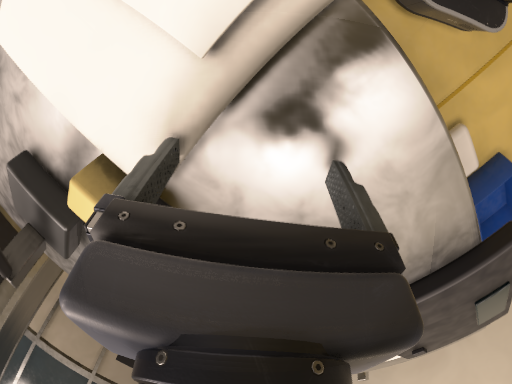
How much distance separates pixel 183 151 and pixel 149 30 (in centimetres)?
9.2

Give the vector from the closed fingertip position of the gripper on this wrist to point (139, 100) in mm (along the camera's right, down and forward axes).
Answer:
(-82, -42, -23)

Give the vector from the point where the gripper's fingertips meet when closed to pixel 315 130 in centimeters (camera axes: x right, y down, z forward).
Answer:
(4.5, -2.3, 0.2)

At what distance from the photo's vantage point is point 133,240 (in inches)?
2.46

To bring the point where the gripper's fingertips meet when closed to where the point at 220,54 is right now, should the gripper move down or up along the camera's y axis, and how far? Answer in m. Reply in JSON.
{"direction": "up", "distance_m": 0.057}

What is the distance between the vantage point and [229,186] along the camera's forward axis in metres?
0.21

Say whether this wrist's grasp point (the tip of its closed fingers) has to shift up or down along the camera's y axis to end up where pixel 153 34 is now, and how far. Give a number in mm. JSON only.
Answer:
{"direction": "up", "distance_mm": 76}

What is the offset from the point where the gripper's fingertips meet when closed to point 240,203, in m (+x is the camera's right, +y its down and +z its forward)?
(-0.014, 0.034, 0.055)

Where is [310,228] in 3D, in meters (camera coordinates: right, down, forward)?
(0.019, 0.013, 0.079)

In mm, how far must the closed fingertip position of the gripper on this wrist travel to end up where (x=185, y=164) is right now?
75

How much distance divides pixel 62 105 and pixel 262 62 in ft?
0.61

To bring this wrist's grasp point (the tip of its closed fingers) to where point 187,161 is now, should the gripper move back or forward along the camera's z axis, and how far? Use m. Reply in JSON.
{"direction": "forward", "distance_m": 0.037}

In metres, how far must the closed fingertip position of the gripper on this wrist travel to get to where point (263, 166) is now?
0.03

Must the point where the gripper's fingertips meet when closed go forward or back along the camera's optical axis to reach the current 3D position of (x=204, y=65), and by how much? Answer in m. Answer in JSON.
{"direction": "back", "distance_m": 0.041}

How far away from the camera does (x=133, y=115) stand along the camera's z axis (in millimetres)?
147

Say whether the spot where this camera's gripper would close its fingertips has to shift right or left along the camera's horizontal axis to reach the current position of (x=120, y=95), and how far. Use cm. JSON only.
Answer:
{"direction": "left", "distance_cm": 9.9}

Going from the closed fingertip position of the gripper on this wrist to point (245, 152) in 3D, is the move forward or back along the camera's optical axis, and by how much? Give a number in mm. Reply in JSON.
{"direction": "forward", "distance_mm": 23}

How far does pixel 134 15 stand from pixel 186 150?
0.354 ft

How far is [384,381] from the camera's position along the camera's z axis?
1.05 metres

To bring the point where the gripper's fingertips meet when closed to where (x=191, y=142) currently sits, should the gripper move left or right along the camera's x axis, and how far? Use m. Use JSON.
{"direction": "left", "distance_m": 0.047}
